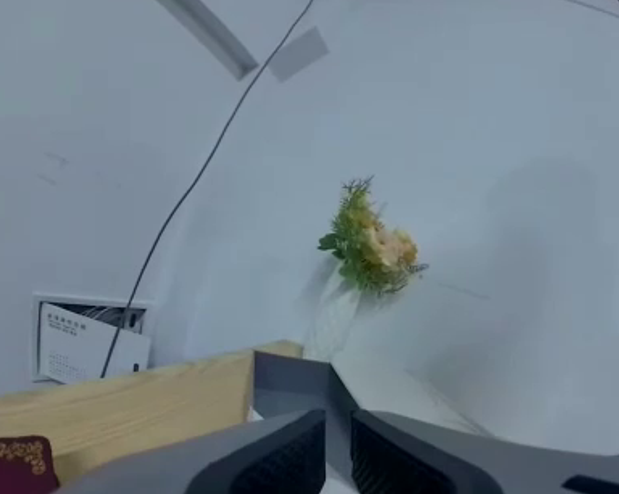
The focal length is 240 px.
Is the surface at (463, 343) less than 20 centimeters from the camera? True or false?
False
Give me the direct distance from the surface at (555, 356) to the surface at (463, 343). (in centimetres) Answer in a sentence.
The surface at (463, 343) lies at a distance from the surface at (555, 356) of about 17.2 centimeters.
Say the depth of the surface at (410, 428). (in centimetres) Answer in a sentence.
The surface at (410, 428) appears at a camera distance of 7.0 centimeters.
the surface at (199, 201) vs the surface at (466, 232), which is further away
Answer in a sentence.
Given the surface at (199, 201) and the surface at (466, 232), the farther one from the lens is the surface at (199, 201).
Compute the depth of the surface at (555, 356) in camera coordinates. (in centimetres) Answer in a sentence.
The distance from the camera to the surface at (555, 356) is 26.3 centimeters.
what is distance between the surface at (410, 428) and the surface at (199, 201)
(in centimetres) Answer in a sentence.
The direct distance between the surface at (410, 428) and the surface at (199, 201) works out to 77.5 centimeters.
Camera-to-surface at (442, 242) range (centimetres)? Answer in a sentence.
The range from the camera to the surface at (442, 242) is 41.9 centimeters.
Between the surface at (442, 242) and the surface at (466, 232), what's the distance (centimetres)? Reply in plain English.
Straight-line distance, the surface at (442, 242) to the surface at (466, 232): 5.0 centimeters.
